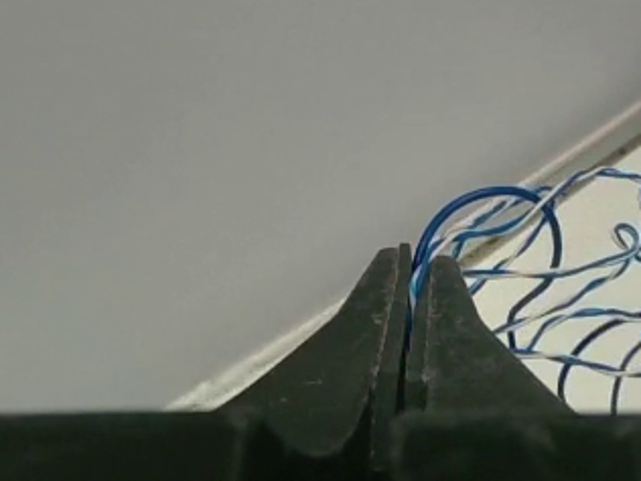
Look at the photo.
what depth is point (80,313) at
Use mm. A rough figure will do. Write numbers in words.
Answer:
four hundred six millimetres
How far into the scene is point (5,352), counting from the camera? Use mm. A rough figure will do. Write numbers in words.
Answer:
three hundred ninety millimetres
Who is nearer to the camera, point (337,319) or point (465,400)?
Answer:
point (465,400)
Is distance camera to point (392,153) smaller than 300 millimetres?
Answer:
nope
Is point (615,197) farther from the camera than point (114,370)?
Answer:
yep
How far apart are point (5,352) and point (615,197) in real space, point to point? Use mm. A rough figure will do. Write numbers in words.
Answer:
four hundred sixty-nine millimetres
